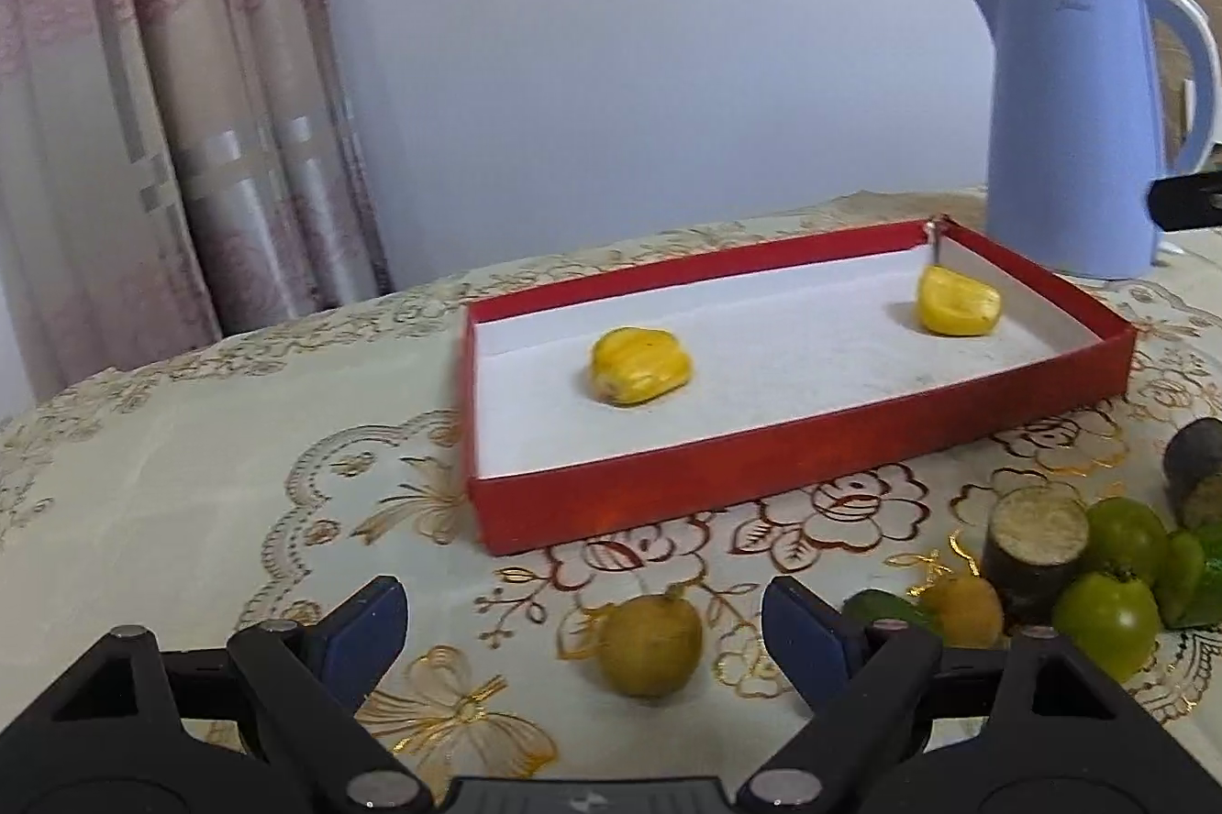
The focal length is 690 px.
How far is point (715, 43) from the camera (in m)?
0.939
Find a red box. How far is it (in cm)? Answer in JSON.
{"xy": [527, 510], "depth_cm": 23.6}
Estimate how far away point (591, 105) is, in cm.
104.2
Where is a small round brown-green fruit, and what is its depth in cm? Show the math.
Pixel: (649, 638)
Opposite edges: (598, 663), (702, 630)
Size in pixels = sqrt((702 - 598)^2 + (663 - 630)^2) = 109 px
Physical size ≈ 3.0 cm
Distance from the camera = focal length * physical size / size in pixels = 690 * 3.0 / 109 = 19.0 cm
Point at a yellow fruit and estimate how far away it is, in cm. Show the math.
Pixel: (639, 365)
Opposite edges: (591, 381), (680, 345)
Size in pixels = sqrt((680 - 591)^2 + (381 - 345)^2) = 96 px
Physical size ≈ 4.5 cm
Distance from the camera = focal length * physical size / size in pixels = 690 * 4.5 / 96 = 32.3 cm
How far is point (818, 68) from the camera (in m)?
0.918
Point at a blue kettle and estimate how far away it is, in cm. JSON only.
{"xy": [1078, 154], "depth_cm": 36.1}
